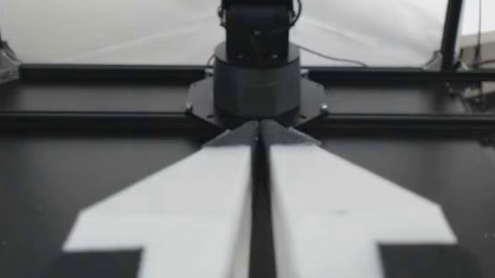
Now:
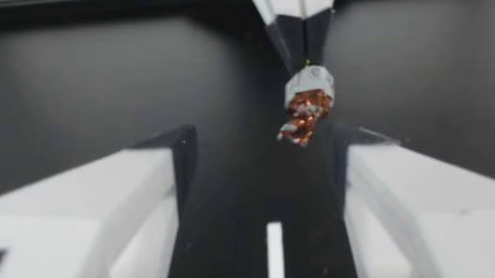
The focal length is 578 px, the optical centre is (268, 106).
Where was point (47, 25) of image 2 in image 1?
[71, 135]
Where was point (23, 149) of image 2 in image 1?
[48, 239]
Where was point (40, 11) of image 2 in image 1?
[66, 123]
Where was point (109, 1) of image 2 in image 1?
[126, 120]
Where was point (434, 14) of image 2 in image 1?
[392, 157]
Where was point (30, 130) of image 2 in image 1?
[55, 224]
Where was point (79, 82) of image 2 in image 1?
[98, 187]
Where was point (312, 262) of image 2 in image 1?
out of view
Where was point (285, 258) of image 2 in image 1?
out of view
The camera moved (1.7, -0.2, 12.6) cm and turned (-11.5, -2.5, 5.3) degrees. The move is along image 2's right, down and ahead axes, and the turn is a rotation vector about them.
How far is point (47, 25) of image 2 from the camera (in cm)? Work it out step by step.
Match in image 1: (71, 135)
Lens distortion: small
Corrected for the turn = (71, 135) rotated by (11.5, 2.5, -5.3) degrees = (96, 36)
Parallax in x = 96 − 47 = 49 px
Pixels from centre = 96 − 268 = -172 px
Depth = (focal length × move right − pixels from centre × move ahead) ÷ parallax = (578 × 1.7 − (-172) × 12.6) ÷ 49 = (982.6 − (-2167.2)) ÷ 49 = 3149.8 ÷ 49 = 64.3 cm
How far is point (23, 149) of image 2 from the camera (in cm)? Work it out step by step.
Match in image 1: (48, 239)
Lens distortion: small
Corrected for the turn = (48, 239) rotated by (11.5, 2.5, -5.3) degrees = (89, 137)
Parallax in x = 89 − 23 = 66 px
Pixels from centre = 89 − 268 = -179 px
Depth = (focal length × move right − pixels from centre × move ahead) ÷ parallax = (578 × 1.7 − (-179) × 12.6) ÷ 66 = (982.6 − (-2255.4)) ÷ 66 = 3238 ÷ 66 = 49.1 cm
